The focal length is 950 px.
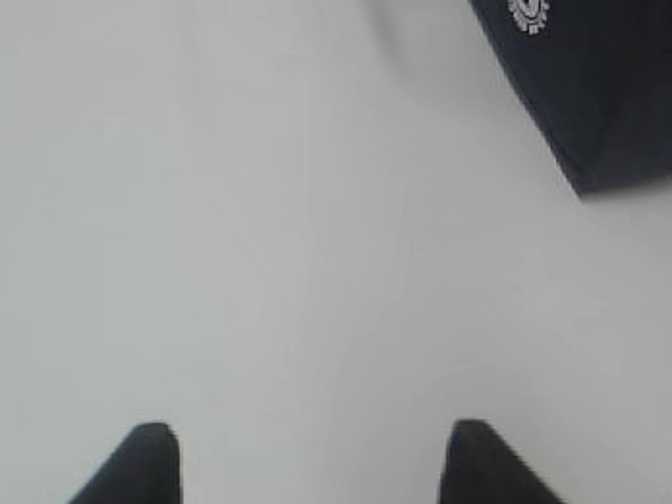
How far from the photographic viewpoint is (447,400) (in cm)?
38.6

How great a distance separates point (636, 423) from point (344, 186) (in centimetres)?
17.1

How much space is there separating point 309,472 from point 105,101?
0.820 ft

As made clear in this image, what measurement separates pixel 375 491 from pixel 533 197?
156 millimetres

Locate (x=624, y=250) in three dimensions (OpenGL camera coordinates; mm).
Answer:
(124, 1, -416)

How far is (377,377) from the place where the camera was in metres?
0.396

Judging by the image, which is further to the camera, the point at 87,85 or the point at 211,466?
the point at 87,85

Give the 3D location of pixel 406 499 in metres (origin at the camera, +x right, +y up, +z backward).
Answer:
(0.027, -0.094, -0.365)

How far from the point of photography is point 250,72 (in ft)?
1.685

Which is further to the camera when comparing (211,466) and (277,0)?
(277,0)

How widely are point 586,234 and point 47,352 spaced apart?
0.246 m

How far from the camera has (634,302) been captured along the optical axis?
0.400 metres

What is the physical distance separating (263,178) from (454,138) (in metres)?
0.096

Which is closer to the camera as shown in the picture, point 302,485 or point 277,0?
point 302,485

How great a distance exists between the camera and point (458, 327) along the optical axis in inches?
15.93

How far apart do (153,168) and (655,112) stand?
24.1 centimetres

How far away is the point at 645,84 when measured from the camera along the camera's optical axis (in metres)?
0.374

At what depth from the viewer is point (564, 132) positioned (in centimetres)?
42.9

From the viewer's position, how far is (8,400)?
415 mm

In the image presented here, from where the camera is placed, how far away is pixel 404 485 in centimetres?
36.9

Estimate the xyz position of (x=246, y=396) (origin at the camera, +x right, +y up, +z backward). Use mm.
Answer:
(-38, -61, -399)
